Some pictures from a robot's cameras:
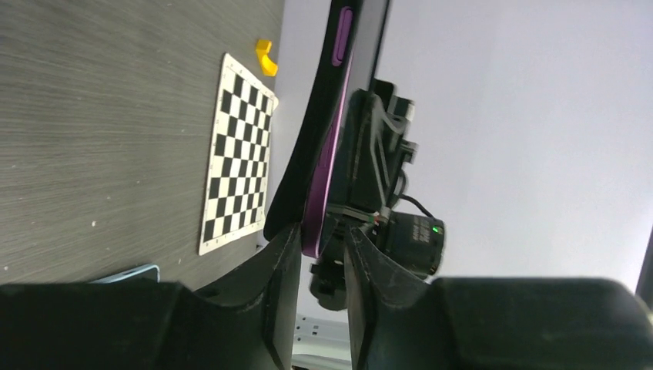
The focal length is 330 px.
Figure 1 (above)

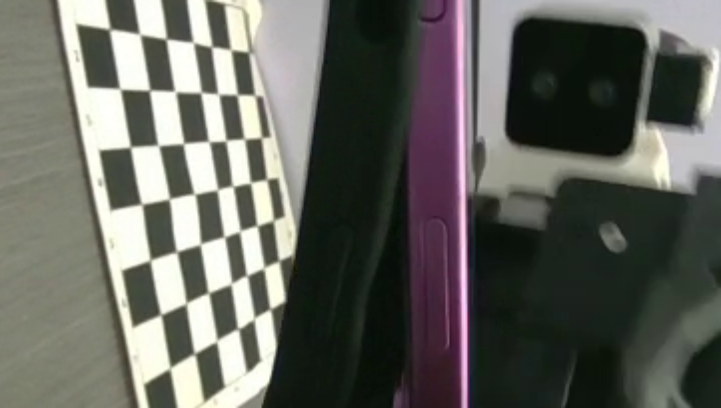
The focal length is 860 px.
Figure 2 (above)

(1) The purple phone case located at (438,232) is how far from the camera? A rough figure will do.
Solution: 115 millimeters
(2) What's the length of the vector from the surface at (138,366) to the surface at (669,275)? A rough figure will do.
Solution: 423 millimeters
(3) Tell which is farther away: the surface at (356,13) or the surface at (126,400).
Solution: The surface at (126,400)
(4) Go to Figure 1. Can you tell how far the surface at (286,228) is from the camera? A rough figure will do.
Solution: 126 millimeters
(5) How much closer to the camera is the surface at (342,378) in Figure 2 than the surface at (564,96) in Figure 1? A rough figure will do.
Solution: 629 millimeters
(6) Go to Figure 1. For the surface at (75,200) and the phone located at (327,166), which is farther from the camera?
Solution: The surface at (75,200)
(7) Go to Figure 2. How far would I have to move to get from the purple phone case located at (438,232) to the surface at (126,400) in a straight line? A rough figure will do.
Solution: 465 millimeters
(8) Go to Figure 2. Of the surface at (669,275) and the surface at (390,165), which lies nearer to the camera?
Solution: The surface at (390,165)
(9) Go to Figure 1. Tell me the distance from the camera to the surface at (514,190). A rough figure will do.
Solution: 792 millimeters
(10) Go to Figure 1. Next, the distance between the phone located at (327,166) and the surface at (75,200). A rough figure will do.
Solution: 283 millimeters
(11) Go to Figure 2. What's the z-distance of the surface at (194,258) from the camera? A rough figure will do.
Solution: 648 millimeters
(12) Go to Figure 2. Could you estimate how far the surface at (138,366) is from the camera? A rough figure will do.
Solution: 553 millimeters
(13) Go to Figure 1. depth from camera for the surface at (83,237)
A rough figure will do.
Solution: 317 millimeters
